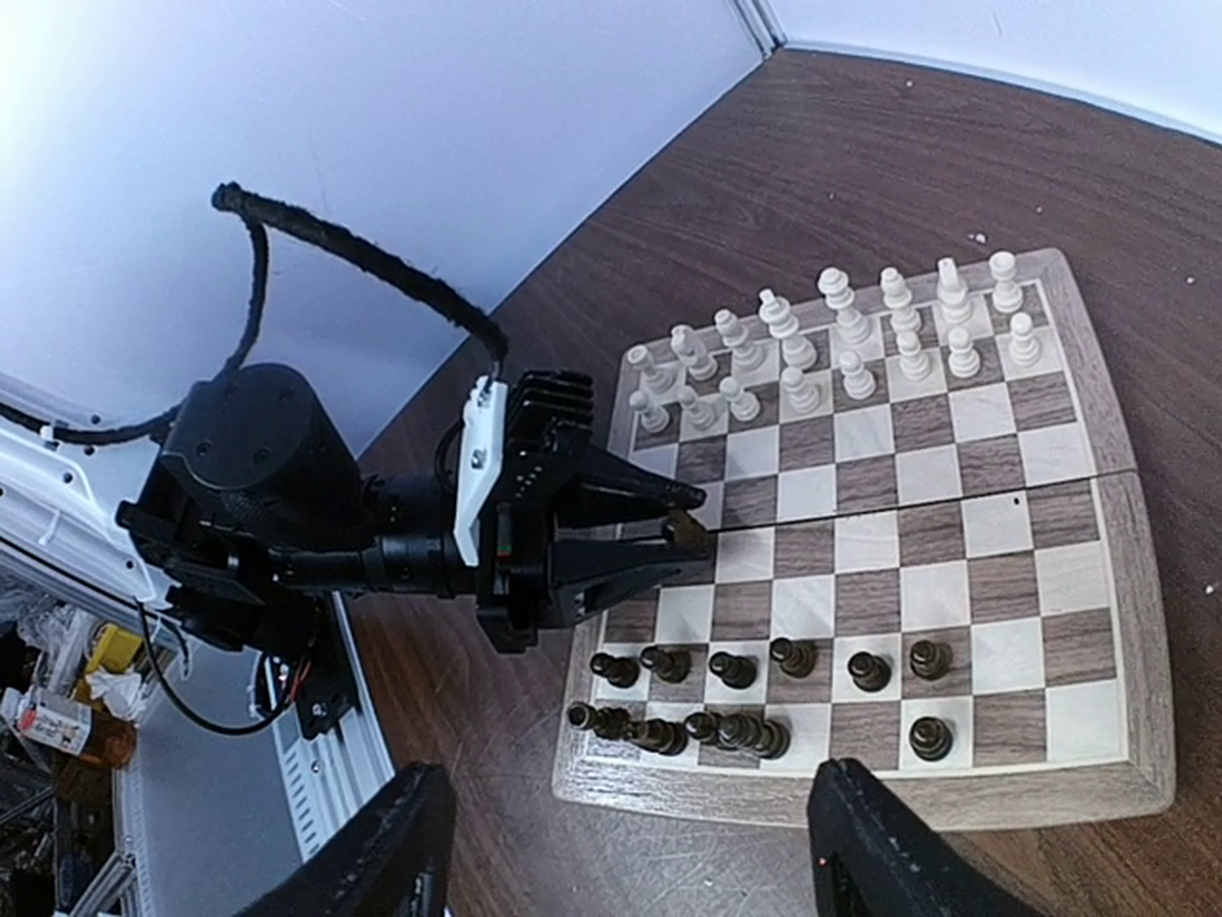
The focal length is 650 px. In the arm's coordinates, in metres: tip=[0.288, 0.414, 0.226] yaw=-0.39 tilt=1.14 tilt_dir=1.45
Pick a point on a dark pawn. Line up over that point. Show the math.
Dark pawn: pixel (736, 669)
Where the gripper would land: (881, 827)
Gap right in the picture ≈ -0.045 m
Gap up in the picture ≈ 0.076 m
Picture right, in the arm's axes = (cos(yaw), sin(yaw)) = (cos(-0.39), sin(-0.39)) = (0.925, -0.380)
Picture up, in the arm's axes = (-sin(yaw), cos(yaw)) = (0.380, 0.925)
Move = gap right × picture right + gap up × picture up = -0.045 × (0.925, -0.380) + 0.076 × (0.380, 0.925) = (-0.013, 0.087) m
New position = tip + move = (0.288, 0.414) + (-0.013, 0.087) = (0.275, 0.501) m
Length of the move = √((-0.013)² + 0.087²) = 0.088 m
Already lined up (within 0.02 m)? 0.088 ≥ 0.02, so no
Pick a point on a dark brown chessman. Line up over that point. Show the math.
Dark brown chessman: pixel (669, 663)
Where the gripper would land: (881, 827)
Gap right in the picture ≈ -0.079 m
Gap up in the picture ≈ 0.087 m
Picture right, in the arm's axes = (cos(yaw), sin(yaw)) = (cos(-0.39), sin(-0.39)) = (0.925, -0.380)
Picture up, in the arm's axes = (-sin(yaw), cos(yaw)) = (0.380, 0.925)
Move = gap right × picture right + gap up × picture up = -0.079 × (0.925, -0.380) + 0.087 × (0.380, 0.925) = (-0.040, 0.110) m
New position = tip + move = (0.288, 0.414) + (-0.040, 0.110) = (0.248, 0.524) m
Length of the move = √((-0.040)² + 0.110²) = 0.117 m
Already lined up (within 0.02 m)? 0.117 ≥ 0.02, so no
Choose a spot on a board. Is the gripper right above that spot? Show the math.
Board: pixel (965, 514)
Where the gripper would land: (881, 827)
Gap right in the picture ≈ 0.067 m
Gap up in the picture ≈ 0.123 m
Picture right, in the arm's axes = (cos(yaw), sin(yaw)) = (cos(-0.39), sin(-0.39)) = (0.925, -0.380)
Picture up, in the arm's axes = (-sin(yaw), cos(yaw)) = (0.380, 0.925)
Move = gap right × picture right + gap up × picture up = 0.067 × (0.925, -0.380) + 0.123 × (0.380, 0.925) = (0.109, 0.088) m
New position = tip + move = (0.288, 0.414) + (0.109, 0.088) = (0.397, 0.502) m
Length of the move = √(0.109² + 0.088²) = 0.140 m
Lined up (within 0.02 m)? 0.140 ≥ 0.02, so no
